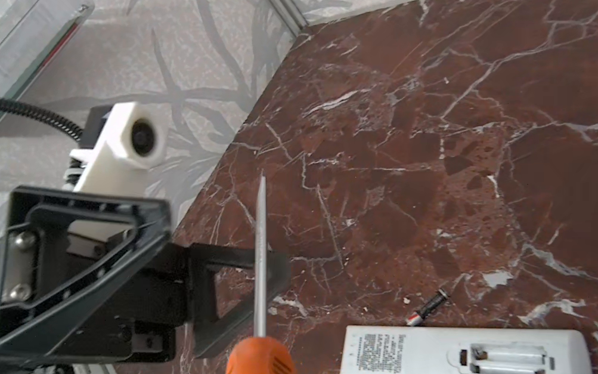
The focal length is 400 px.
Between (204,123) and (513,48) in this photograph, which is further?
(204,123)

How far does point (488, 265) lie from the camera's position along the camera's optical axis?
37.0 centimetres

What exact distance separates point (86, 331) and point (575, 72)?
470 mm

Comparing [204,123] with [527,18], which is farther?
[204,123]

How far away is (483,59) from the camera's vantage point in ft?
1.679

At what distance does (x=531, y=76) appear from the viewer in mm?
458

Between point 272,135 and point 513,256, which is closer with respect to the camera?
point 513,256

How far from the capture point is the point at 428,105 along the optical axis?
52.3 centimetres

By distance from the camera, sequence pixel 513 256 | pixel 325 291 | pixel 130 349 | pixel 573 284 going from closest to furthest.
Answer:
pixel 130 349 → pixel 573 284 → pixel 513 256 → pixel 325 291

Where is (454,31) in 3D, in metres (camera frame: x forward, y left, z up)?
(0.571, -0.198, 0.187)

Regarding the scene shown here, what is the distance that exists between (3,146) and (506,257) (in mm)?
711

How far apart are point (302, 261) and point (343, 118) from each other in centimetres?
22.2

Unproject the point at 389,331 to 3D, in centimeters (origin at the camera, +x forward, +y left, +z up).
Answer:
(36.5, -7.9, -12.3)

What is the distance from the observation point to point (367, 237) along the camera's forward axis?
46.4 centimetres

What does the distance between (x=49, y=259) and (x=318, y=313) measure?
1.081ft

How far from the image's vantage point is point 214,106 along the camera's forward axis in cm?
83.3

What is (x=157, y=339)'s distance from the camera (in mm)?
224

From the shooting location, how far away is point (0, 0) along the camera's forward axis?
1.918ft

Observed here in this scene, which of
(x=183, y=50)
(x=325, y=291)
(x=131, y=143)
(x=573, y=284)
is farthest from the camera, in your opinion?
(x=183, y=50)

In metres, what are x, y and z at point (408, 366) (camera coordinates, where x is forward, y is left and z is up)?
(0.337, -0.089, -0.140)

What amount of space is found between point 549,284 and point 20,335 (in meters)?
0.357

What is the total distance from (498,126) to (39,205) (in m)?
0.428

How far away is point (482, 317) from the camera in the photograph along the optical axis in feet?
1.140
